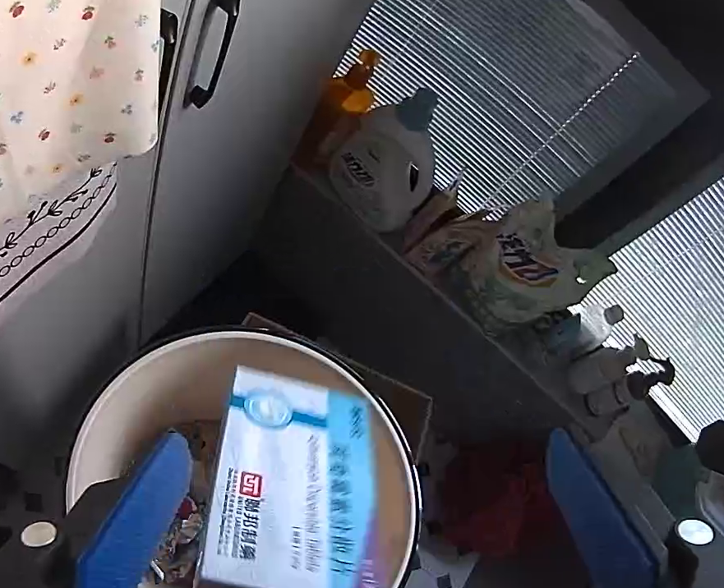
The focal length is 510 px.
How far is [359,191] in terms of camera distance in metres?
0.82

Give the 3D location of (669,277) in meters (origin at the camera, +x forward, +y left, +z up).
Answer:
(0.745, -0.521, 0.029)

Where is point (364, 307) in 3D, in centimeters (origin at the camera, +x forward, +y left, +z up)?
(100.8, -0.5, -2.7)

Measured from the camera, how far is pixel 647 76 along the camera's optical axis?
0.57 meters

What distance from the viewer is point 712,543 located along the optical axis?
6.4cm

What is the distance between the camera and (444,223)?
0.82 m

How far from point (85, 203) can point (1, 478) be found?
1.891ft

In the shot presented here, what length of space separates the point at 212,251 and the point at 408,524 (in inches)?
24.32

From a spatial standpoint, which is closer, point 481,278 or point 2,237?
point 2,237

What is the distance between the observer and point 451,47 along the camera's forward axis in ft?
2.30

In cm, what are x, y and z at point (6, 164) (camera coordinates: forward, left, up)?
(21.4, 18.9, 6.9)

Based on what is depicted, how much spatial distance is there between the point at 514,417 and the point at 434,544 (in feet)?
1.22

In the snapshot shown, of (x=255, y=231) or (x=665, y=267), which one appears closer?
(x=665, y=267)

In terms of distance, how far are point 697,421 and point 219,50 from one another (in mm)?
1107

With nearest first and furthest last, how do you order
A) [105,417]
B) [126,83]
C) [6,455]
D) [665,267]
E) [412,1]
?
[126,83] → [105,417] → [6,455] → [412,1] → [665,267]

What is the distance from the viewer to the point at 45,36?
0.18m

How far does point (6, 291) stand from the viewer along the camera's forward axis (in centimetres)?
30.6

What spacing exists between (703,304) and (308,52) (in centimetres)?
74.8

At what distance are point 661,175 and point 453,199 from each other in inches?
13.33

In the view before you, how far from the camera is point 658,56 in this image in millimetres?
541

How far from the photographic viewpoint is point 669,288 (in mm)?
757

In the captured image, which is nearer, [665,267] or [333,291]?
[665,267]

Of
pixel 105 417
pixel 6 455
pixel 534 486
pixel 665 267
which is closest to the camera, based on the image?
pixel 105 417
